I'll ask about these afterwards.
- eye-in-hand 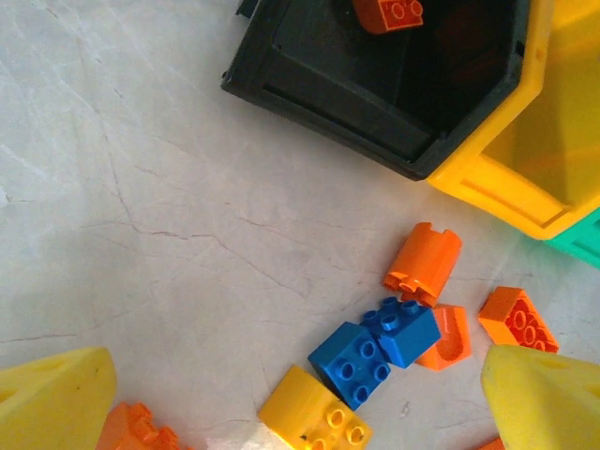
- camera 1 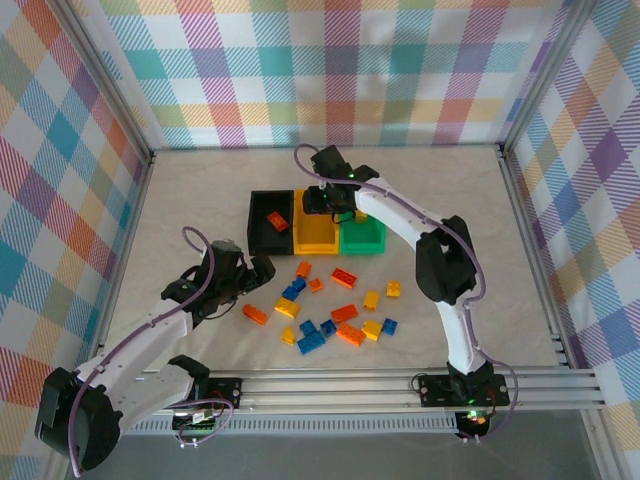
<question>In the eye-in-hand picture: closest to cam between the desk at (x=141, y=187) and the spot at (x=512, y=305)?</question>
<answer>desk at (x=141, y=187)</answer>
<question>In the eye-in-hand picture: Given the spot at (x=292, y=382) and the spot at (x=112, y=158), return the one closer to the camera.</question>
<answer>spot at (x=112, y=158)</answer>
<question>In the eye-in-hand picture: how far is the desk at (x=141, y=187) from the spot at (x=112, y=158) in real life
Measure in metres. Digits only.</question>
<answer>0.017</answer>
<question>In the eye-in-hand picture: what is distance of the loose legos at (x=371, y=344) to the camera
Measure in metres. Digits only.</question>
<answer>0.193</answer>
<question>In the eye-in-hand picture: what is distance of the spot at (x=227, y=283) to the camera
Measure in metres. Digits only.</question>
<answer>0.182</answer>
